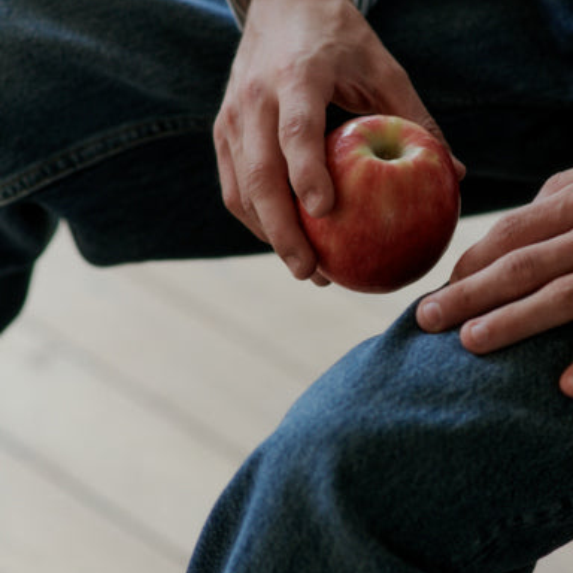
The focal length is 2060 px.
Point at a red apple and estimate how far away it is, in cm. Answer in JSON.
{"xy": [384, 205], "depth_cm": 93.4}
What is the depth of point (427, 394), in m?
0.87
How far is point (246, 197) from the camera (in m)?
0.97
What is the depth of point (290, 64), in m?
0.98
